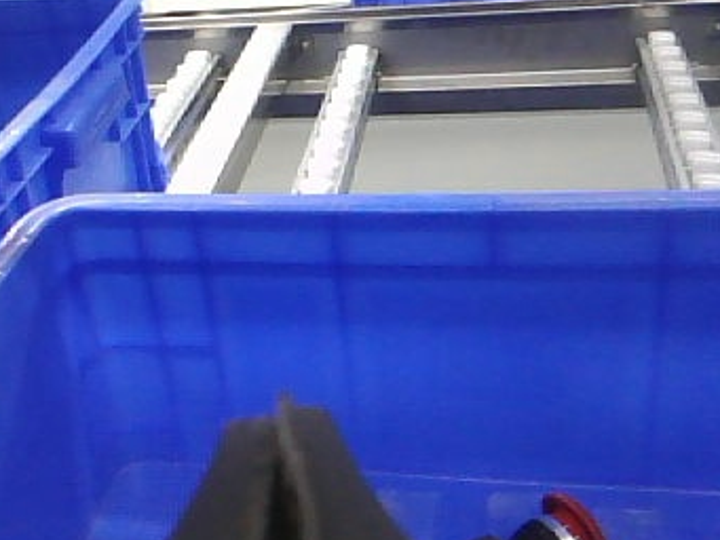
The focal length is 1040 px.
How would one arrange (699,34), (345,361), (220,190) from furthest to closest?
(699,34) > (220,190) > (345,361)

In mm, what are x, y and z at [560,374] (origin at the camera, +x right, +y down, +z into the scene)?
(91, 47, 494)

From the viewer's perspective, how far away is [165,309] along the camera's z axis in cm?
50.0

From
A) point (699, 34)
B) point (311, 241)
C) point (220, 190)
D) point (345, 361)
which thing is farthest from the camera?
point (699, 34)

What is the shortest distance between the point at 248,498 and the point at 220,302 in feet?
1.327

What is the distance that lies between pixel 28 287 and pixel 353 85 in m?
0.624

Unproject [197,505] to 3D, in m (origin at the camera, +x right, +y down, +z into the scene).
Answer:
(-0.014, 0.021, 0.092)

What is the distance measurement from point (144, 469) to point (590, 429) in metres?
0.228

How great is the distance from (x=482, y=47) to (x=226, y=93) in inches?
11.92

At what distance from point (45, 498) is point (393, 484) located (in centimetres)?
17.2

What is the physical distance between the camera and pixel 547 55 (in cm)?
111.8

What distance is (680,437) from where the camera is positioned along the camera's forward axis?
50.7 centimetres

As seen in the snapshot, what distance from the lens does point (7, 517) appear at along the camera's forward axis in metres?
0.434

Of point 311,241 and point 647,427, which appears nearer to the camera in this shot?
point 311,241

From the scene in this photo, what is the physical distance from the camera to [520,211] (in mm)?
449

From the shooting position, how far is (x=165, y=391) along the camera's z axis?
20.82 inches

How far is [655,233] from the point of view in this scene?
449mm

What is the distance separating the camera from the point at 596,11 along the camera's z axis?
109.3cm

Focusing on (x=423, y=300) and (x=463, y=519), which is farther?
(x=463, y=519)

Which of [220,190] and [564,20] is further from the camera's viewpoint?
[564,20]

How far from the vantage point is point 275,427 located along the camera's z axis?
10.9 cm

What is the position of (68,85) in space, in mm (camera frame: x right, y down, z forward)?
(-178, -113, 619)

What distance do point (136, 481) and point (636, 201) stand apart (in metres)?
0.289
